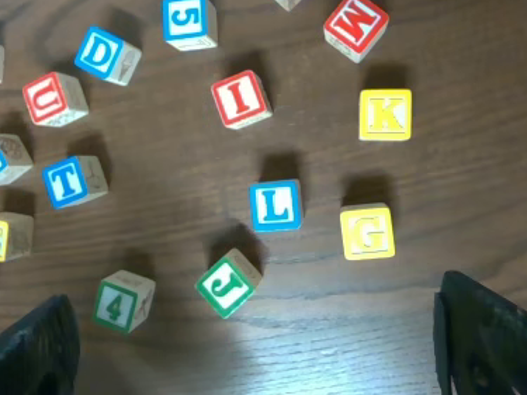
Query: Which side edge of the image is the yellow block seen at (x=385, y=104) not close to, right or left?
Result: Left
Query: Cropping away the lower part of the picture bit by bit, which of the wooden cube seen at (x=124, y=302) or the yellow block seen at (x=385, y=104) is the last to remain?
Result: The yellow block
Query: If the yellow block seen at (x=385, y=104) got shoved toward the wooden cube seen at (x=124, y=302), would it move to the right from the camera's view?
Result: No
